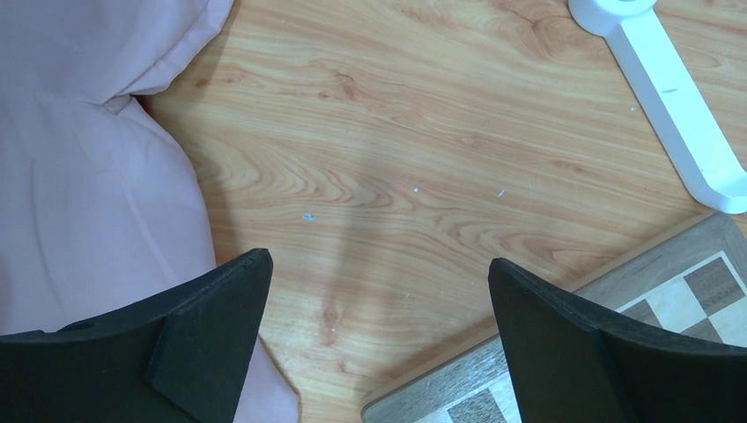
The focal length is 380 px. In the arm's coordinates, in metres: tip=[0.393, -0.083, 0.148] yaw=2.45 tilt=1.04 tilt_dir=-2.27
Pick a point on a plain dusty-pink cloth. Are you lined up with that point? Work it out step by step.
Plain dusty-pink cloth: at (105, 228)
Spot straight below the gripper: (377, 270)
Offset right in the picture ≈ -0.164 m
Offset up in the picture ≈ 0.020 m
Picture right, in the arm's axes = (cos(yaw), sin(yaw)) = (cos(2.45), sin(2.45)) = (-0.770, 0.638)
Picture up, in the arm's axes = (-sin(yaw), cos(yaw)) = (-0.638, -0.770)
Move = offset right × picture right + offset up × picture up = -0.164 × (-0.770, 0.638) + 0.020 × (-0.638, -0.770) = (0.114, -0.120) m
Target = tip + move = (0.393, -0.083) + (0.114, -0.120) = (0.507, -0.203) m
Distance to move = √(0.114² + (-0.120)²) = 0.166 m
Lined up (within 0.02 m)? 0.166 ≥ 0.02, so no
